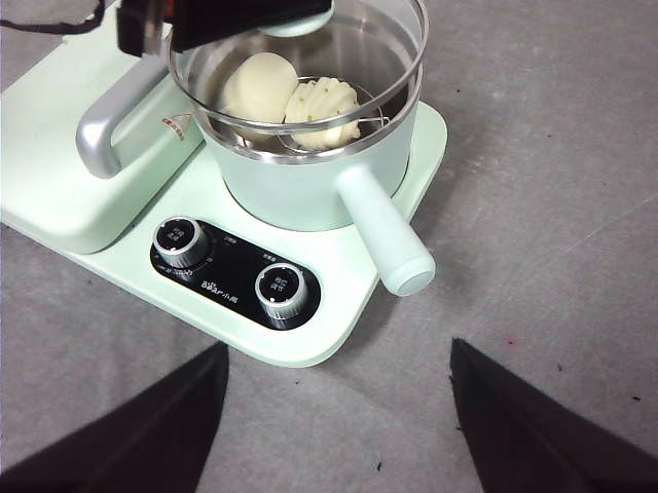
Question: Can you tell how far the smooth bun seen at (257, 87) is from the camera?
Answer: 32.7 centimeters

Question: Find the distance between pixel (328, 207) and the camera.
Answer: 31.7 centimeters

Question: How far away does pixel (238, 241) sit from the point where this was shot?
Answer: 34.1 centimeters

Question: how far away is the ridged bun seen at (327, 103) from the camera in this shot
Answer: 32.4 centimeters

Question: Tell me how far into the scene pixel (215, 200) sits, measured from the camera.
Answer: 36.2 centimeters

